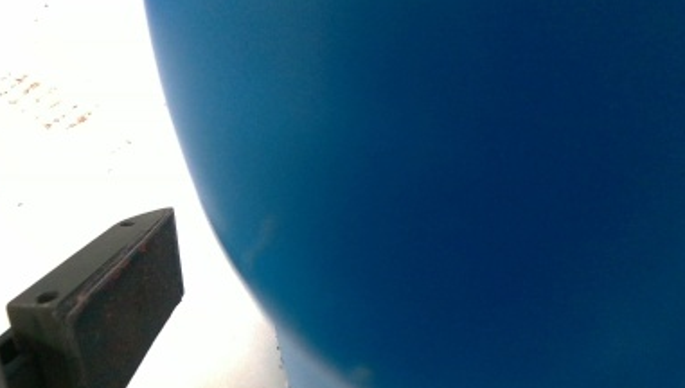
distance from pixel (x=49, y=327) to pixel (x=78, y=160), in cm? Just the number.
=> 16.5
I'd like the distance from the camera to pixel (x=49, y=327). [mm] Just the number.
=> 64
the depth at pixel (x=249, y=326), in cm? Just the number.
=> 15.8
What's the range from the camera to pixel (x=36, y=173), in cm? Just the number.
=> 19.2
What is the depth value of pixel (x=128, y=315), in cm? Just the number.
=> 8.3
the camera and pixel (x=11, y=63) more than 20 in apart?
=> No.
